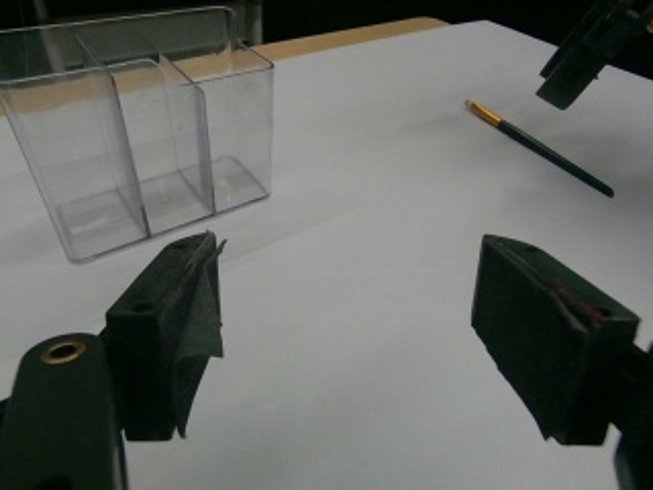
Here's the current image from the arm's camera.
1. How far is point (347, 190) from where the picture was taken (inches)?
15.7 in
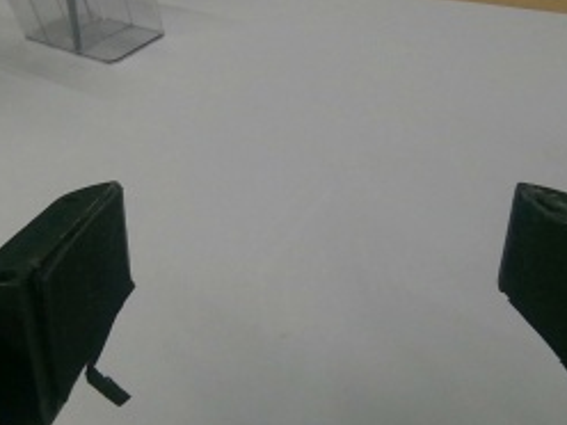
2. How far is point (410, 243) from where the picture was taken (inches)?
8.7 in
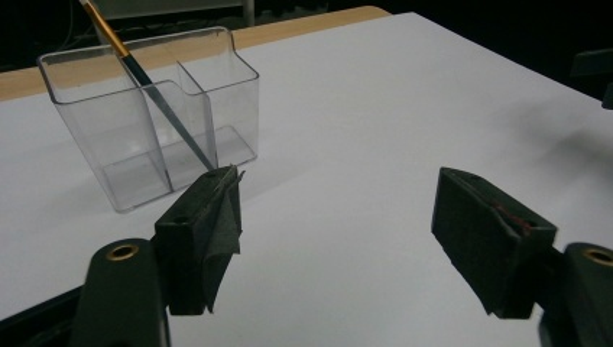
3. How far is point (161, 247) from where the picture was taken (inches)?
2.7 in
